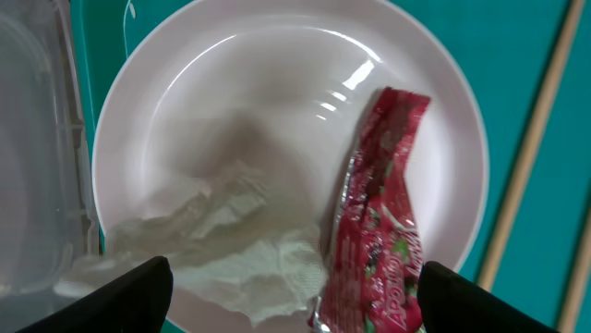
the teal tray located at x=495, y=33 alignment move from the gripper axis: Right: 0.105 meters, up: 0.067 meters
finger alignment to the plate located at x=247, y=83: Left: 0.024 meters, up: 0.044 meters
